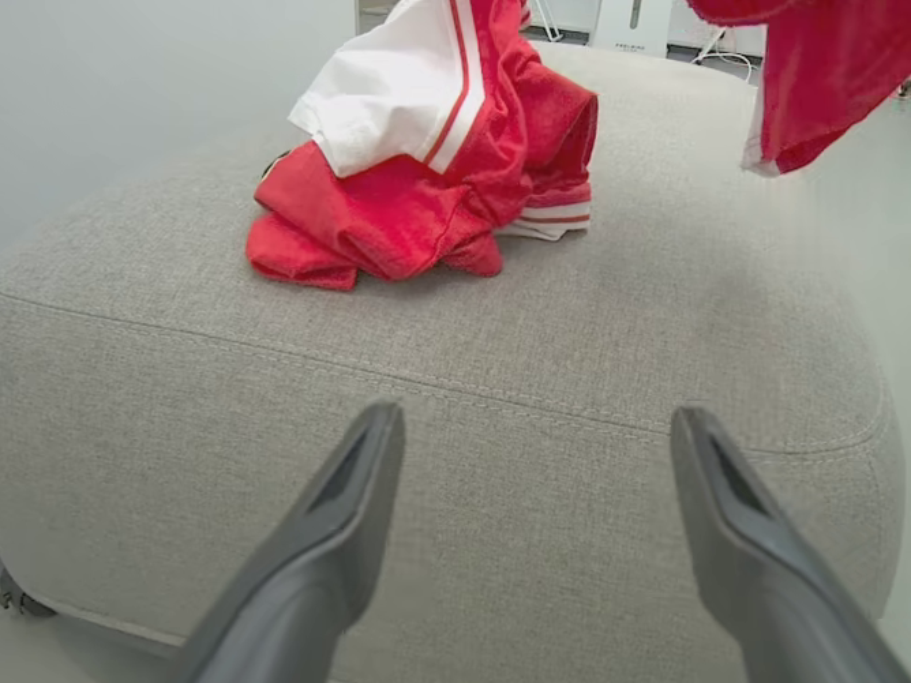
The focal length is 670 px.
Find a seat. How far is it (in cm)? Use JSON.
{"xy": [464, 466], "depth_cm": 30.9}
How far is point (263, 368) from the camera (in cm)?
32.4
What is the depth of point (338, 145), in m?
0.321
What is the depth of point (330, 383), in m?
0.319
